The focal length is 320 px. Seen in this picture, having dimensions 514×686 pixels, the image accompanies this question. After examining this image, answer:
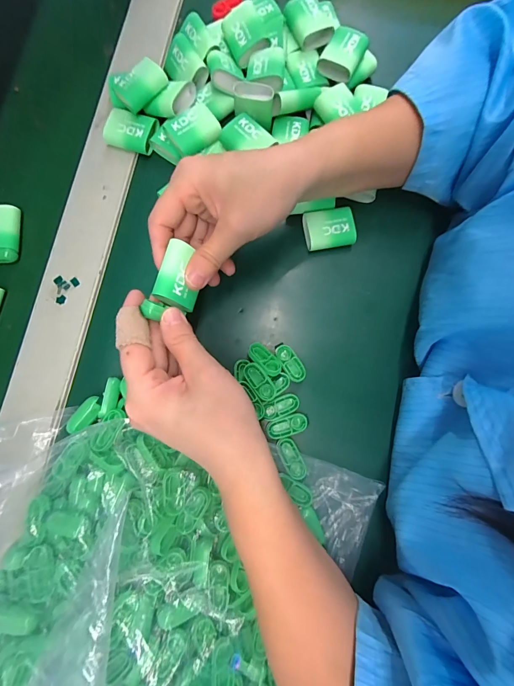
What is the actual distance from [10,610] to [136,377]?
0.20m

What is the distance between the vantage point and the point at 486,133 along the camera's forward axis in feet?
0.76

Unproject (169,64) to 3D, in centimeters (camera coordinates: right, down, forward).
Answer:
(-8.4, -26.7, 30.5)

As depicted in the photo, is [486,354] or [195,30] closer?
[486,354]

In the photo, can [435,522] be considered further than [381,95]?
No

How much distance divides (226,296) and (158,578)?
22.2 centimetres

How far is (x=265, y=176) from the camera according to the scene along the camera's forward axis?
0.647 ft

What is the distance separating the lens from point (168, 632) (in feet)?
0.69

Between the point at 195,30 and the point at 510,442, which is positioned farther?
the point at 195,30

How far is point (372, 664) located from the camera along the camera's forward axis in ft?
0.58

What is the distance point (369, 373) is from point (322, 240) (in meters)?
0.13

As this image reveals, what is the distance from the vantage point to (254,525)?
0.19 m

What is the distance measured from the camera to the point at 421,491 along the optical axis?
217 millimetres

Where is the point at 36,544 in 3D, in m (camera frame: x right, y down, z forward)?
(-0.160, 0.146, 0.231)

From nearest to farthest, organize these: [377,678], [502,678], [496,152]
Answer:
1. [502,678]
2. [377,678]
3. [496,152]

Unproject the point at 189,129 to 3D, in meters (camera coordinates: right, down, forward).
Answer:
(-0.058, -0.185, 0.276)

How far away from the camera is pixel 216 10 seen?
0.32 metres

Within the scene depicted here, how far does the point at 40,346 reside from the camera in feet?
0.90

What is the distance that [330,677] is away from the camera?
18.6cm

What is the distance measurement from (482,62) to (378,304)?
0.605ft

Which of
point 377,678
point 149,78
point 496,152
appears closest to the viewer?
point 377,678

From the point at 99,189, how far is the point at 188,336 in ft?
0.66

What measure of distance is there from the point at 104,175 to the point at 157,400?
0.25 meters
